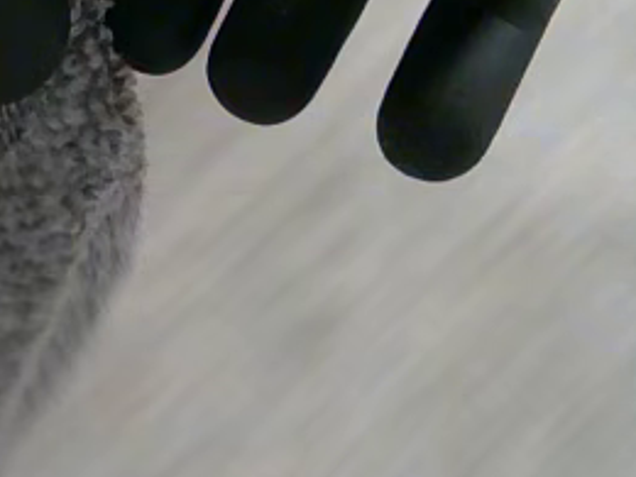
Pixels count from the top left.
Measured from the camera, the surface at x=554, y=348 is 0.614 meters away.
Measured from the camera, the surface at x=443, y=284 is 0.615 meters away.
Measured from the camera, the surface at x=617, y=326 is 0.619 meters away.
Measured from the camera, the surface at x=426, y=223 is 0.621 meters away.
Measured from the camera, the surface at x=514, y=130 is 0.634 meters away.
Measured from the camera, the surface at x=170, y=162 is 0.615 meters away.
